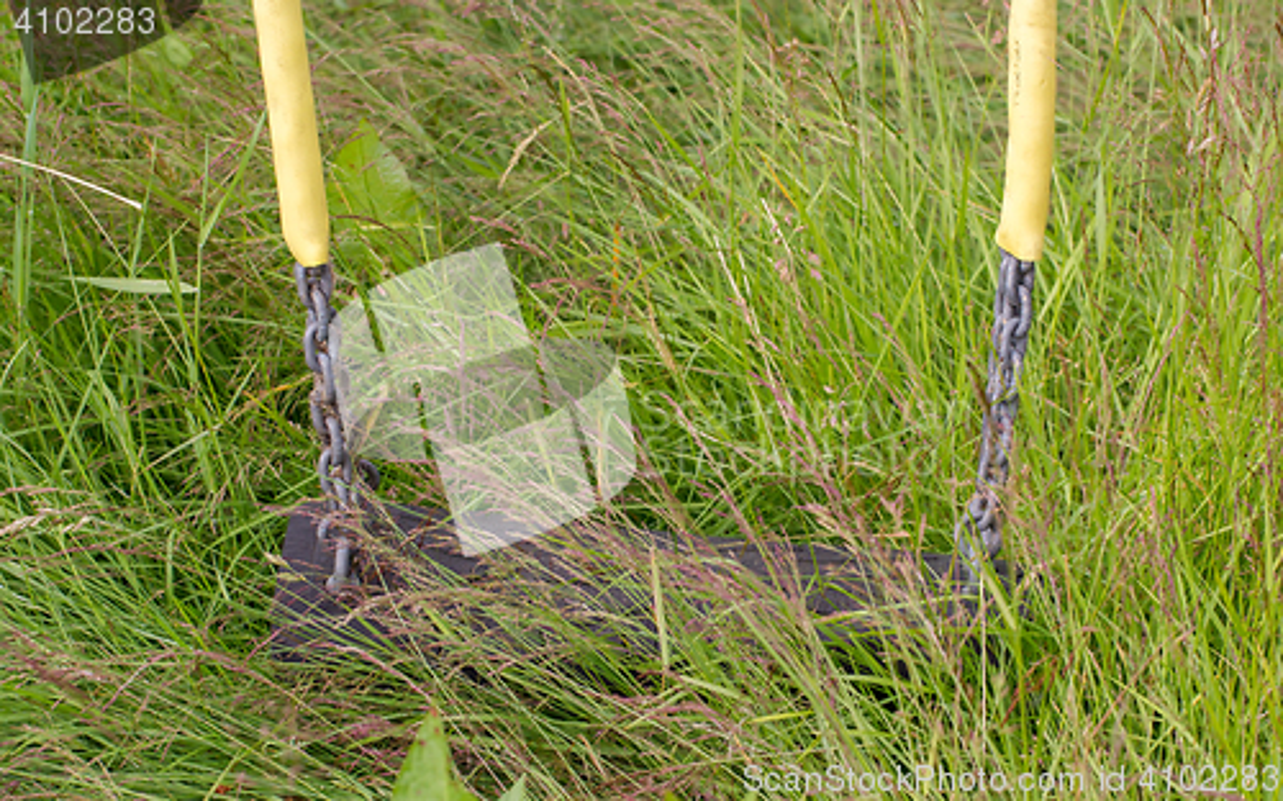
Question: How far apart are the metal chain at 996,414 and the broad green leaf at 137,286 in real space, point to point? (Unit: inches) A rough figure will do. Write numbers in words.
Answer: Twenty-two inches

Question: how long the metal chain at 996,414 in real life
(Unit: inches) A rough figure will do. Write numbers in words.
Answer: Seven inches

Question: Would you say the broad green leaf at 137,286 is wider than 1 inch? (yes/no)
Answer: No

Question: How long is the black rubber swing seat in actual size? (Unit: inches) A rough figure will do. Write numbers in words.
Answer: Seventeen inches

